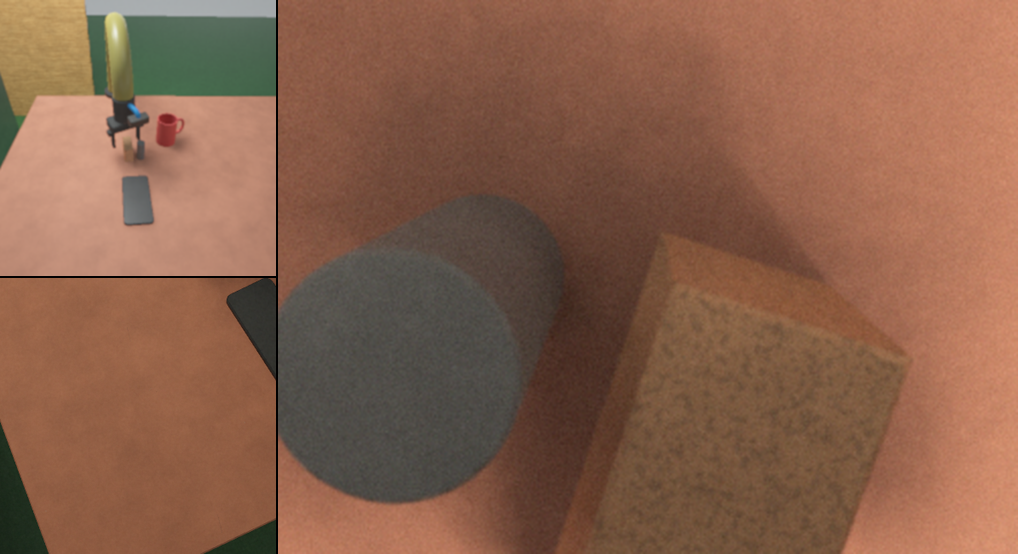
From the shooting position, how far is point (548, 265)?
0.459 feet

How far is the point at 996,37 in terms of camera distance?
0.512 feet

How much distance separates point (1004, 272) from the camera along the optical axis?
16.2 centimetres

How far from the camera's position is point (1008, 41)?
0.512 feet
